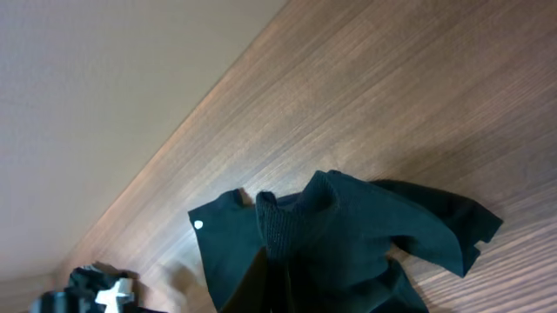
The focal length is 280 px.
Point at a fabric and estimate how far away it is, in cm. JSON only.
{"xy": [433, 229], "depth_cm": 31.3}
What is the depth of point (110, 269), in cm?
78.0
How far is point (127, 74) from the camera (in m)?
0.49
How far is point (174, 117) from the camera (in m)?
0.64
